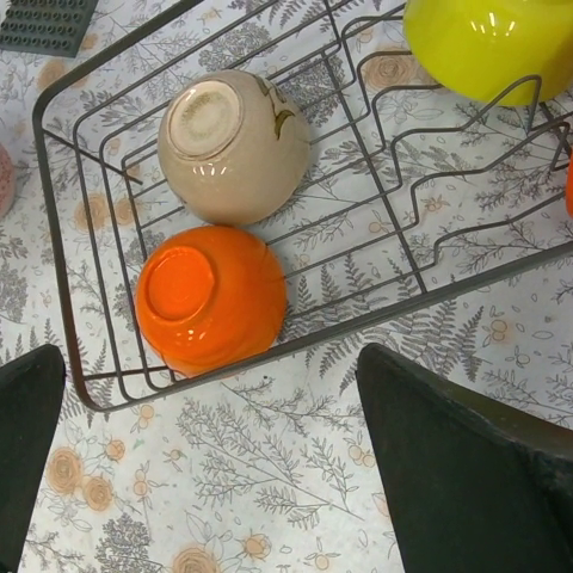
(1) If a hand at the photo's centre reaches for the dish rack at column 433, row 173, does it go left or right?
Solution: right
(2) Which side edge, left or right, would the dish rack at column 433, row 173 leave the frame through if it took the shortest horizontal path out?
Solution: right
